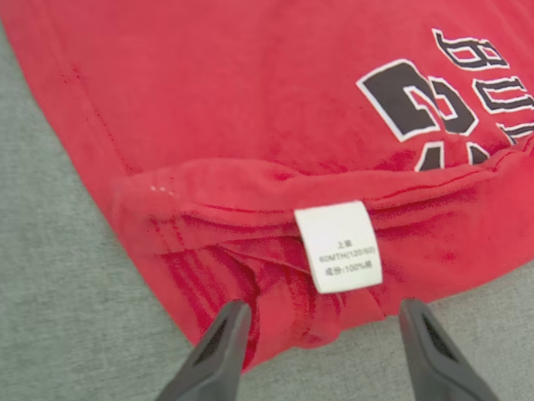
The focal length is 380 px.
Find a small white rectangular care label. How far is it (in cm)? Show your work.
Location: (338, 246)
Opposite edges: (330, 205), (351, 290)
Span in pixels = sqrt((351 - 330)^2 + (290 - 205)^2) = 88 px
True span: about 3.0 cm
Distance = focal length * true span / span in pixels = 380 * 3.0 / 88 = 13.0 cm
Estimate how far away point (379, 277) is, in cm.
12.7
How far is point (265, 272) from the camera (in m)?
0.14
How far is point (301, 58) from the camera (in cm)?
18.6
